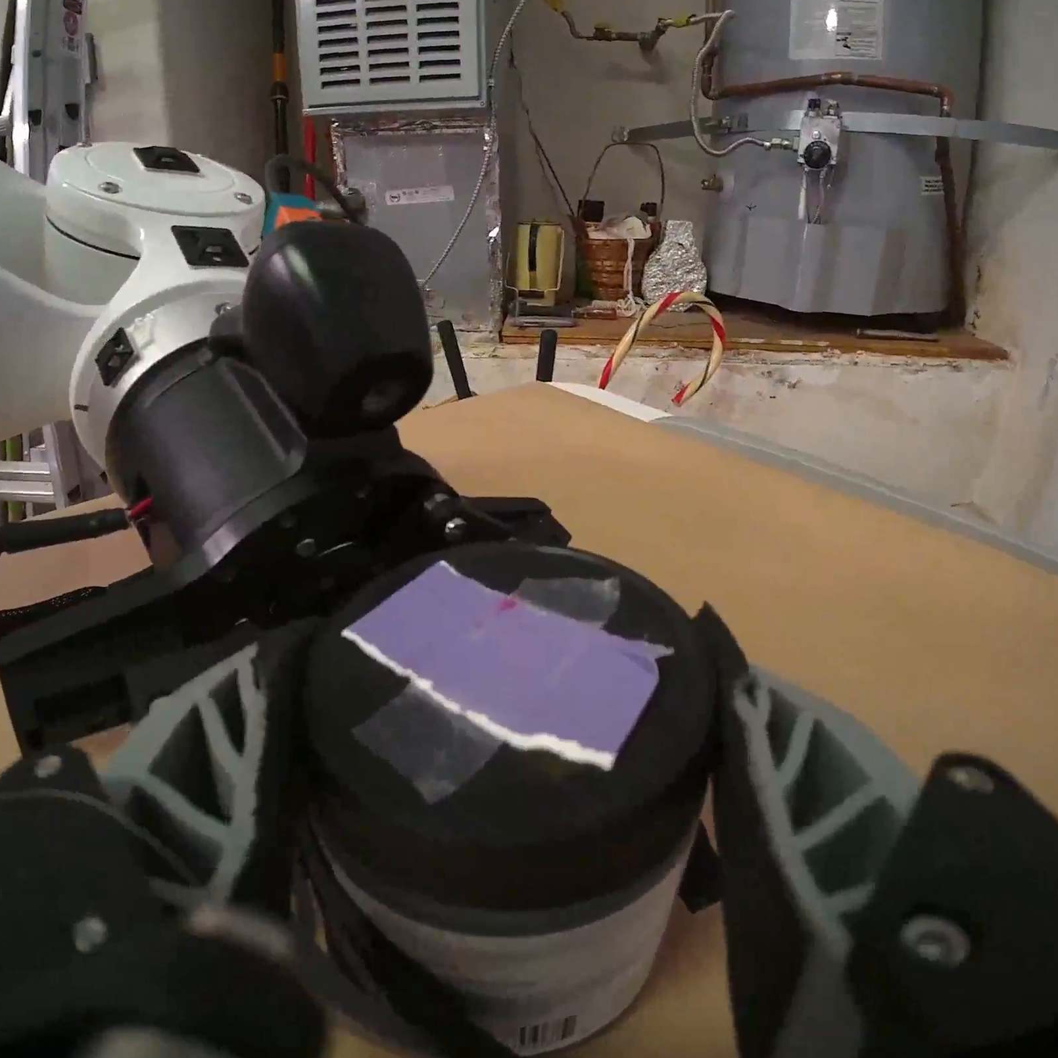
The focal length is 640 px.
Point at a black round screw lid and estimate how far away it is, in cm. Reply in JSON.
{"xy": [553, 830], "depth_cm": 7.4}
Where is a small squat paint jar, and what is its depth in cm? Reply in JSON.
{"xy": [509, 922], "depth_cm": 7.9}
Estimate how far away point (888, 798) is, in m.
0.068
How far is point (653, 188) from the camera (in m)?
1.639
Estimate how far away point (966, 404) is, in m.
1.307
